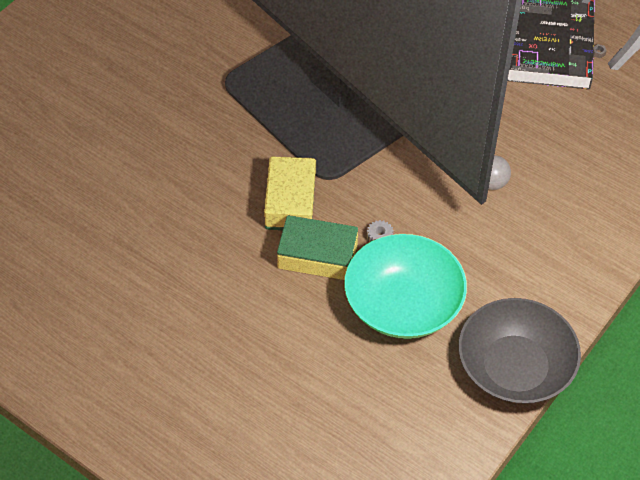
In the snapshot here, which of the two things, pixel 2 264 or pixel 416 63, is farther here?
pixel 2 264

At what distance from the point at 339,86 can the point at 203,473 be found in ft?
1.740

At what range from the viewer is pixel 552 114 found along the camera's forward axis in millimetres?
1798

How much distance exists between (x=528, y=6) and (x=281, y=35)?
33.2 cm

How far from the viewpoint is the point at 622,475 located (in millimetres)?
2467

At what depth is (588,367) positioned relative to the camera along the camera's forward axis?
2592mm

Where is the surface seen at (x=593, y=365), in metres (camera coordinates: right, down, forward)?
(0.505, 0.232, 2.595)

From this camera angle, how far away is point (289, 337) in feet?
5.258

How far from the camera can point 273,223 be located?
5.502 feet

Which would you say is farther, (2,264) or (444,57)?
(2,264)

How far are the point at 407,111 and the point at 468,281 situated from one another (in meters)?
0.211

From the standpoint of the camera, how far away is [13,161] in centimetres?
174.6

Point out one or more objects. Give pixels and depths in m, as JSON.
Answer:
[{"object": "bowl", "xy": [405, 285], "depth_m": 1.640}, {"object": "monitor", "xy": [395, 70], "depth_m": 1.603}]

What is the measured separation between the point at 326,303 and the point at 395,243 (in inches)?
4.22

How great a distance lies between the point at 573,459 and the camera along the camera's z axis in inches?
97.79

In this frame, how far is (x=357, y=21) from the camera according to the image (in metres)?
1.611

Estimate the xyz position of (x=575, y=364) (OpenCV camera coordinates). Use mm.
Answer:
(281, 137, 1548)

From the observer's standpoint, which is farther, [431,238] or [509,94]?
[509,94]
